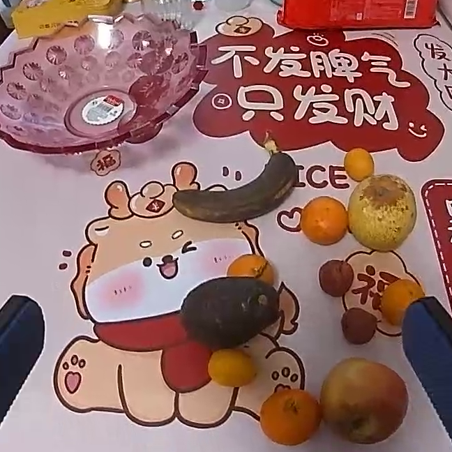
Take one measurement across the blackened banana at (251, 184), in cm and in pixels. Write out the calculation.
Actual size ≈ 12.0 cm
Edge pixels: (192, 218), (293, 161)
Size in pixels = sqrt((293 - 192)^2 + (218 - 161)^2) = 116 px
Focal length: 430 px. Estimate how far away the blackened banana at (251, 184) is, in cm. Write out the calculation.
Distance = focal length * actual size / size in pixels = 430 * 12.0 / 116 = 44.5 cm
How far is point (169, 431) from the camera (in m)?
0.29
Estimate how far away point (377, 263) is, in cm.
38.6
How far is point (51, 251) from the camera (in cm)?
40.2
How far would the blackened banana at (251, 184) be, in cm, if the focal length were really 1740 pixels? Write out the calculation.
Distance = focal length * actual size / size in pixels = 1740 * 12.0 / 116 = 180.0 cm
